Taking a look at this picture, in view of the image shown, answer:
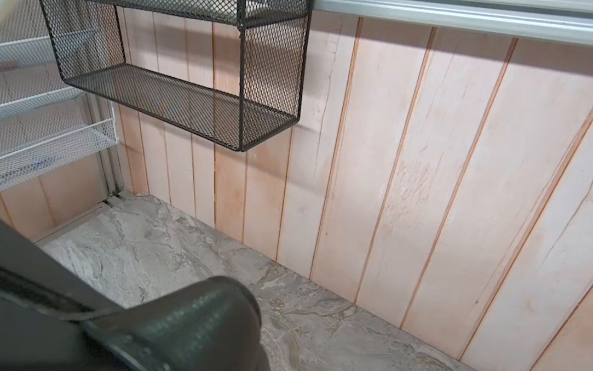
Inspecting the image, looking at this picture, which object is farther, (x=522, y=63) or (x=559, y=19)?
(x=522, y=63)

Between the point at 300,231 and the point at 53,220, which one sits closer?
the point at 300,231

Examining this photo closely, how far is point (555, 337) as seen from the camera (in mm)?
422

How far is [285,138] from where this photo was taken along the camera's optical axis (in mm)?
529

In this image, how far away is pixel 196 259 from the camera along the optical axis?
1.974 feet

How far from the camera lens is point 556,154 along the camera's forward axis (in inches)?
14.91

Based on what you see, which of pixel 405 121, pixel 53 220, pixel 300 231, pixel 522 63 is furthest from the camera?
pixel 53 220

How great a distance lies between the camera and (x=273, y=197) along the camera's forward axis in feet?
1.896

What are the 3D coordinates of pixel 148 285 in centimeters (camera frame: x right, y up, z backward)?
(-23.6, -14.7, -54.0)

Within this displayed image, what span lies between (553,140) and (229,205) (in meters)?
0.442

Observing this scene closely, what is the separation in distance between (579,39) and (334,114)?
230mm

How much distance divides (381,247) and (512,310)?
0.515ft

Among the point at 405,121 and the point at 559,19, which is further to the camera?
the point at 405,121

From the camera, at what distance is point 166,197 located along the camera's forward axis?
28.71 inches

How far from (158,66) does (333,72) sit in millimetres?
303

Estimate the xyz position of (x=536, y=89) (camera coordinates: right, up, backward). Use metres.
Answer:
(0.208, 0.075, -0.371)

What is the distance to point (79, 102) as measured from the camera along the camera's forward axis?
63.1 cm

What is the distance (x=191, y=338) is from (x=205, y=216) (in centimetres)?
61.8

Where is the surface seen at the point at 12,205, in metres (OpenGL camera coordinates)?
(-0.494, -0.030, -0.578)

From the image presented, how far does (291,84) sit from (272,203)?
7.69 inches

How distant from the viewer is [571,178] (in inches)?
14.87

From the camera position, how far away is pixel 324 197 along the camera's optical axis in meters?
0.526

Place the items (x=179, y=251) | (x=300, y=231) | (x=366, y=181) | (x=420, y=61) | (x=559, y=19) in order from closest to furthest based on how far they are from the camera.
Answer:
(x=559, y=19), (x=420, y=61), (x=366, y=181), (x=300, y=231), (x=179, y=251)
